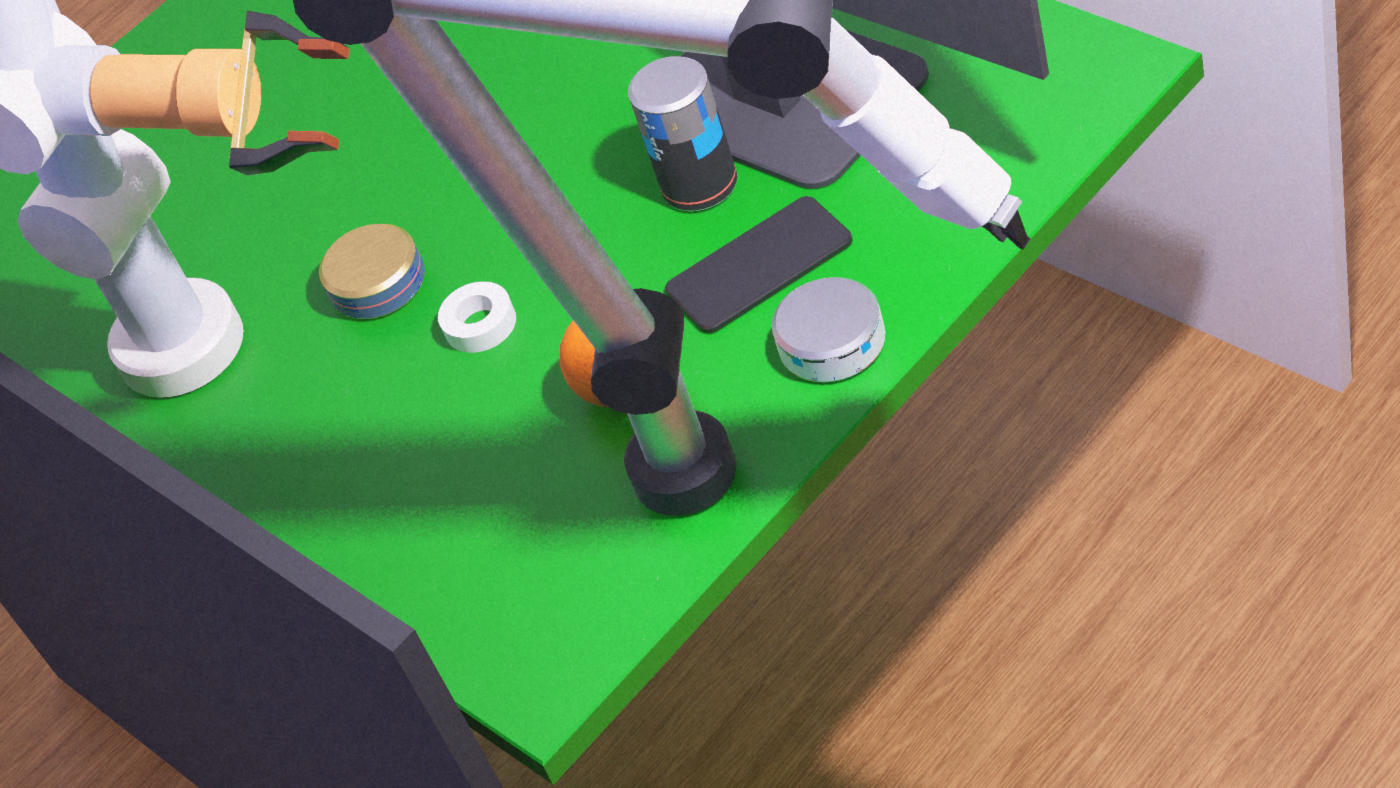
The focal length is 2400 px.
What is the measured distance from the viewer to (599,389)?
5.602ft

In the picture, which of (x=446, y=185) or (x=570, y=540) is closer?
(x=570, y=540)

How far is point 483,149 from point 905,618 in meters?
1.036

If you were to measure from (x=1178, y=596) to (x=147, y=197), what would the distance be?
1092 millimetres

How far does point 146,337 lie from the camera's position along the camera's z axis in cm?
199.2

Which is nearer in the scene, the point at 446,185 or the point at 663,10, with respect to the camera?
the point at 663,10

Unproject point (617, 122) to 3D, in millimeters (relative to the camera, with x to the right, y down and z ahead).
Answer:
(-73, -239, 2112)

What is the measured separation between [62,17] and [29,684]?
112.2 centimetres

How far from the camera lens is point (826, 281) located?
188.0 cm

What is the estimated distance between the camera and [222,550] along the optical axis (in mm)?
1628

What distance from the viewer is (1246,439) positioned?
2492mm

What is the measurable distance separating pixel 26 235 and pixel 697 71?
0.551 m

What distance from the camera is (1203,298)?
8.376 feet

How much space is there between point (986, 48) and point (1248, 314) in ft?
2.574

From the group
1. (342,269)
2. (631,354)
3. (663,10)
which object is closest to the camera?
(663,10)

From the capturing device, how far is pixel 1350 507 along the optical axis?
2.408 meters

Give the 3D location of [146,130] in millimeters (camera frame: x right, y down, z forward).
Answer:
(-521, -248, 2259)

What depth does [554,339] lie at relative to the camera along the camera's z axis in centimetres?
195.8

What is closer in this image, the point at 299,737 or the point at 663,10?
the point at 663,10

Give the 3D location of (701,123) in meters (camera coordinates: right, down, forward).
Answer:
(0.001, -0.219, 1.947)

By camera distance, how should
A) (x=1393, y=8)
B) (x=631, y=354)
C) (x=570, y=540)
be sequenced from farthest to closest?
1. (x=1393, y=8)
2. (x=570, y=540)
3. (x=631, y=354)

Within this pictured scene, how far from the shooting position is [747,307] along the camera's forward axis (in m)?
1.923

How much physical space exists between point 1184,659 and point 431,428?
834mm
